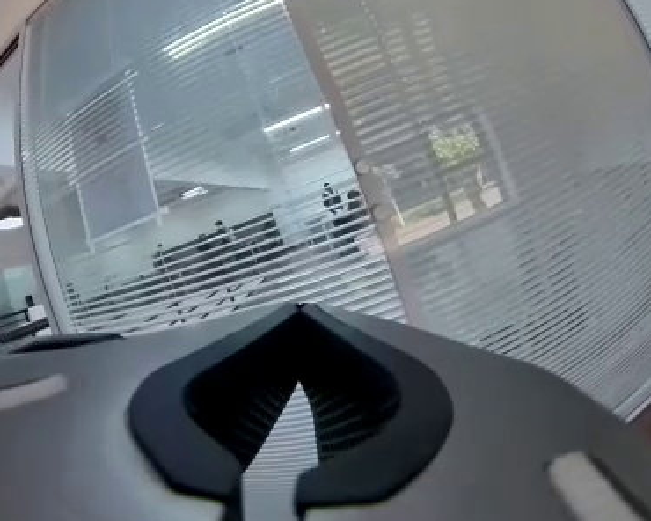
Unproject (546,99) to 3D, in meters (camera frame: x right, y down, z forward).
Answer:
(0.459, -0.289, 0.385)

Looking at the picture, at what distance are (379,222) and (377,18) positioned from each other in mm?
403

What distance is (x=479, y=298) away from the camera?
503 millimetres

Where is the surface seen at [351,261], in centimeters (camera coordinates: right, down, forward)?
(4.8, 0.2, 50.4)

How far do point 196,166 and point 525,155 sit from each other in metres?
0.659

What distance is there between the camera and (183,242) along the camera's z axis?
520mm

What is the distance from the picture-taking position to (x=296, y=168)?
467mm

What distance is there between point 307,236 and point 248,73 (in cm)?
35.0

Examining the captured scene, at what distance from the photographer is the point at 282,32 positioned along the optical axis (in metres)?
0.393

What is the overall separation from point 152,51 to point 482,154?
2.498 ft

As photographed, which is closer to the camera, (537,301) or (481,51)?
(481,51)

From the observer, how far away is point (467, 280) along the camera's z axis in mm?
495

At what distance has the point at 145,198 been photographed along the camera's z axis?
19.80 inches

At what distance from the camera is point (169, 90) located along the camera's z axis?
440 mm

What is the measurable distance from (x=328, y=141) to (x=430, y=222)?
240 mm

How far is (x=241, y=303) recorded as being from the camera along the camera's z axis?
0.539 m

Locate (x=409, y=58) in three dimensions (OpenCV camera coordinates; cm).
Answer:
(16.6, -36.4, 39.0)

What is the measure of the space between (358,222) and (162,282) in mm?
442

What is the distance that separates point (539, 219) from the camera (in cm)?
45.2
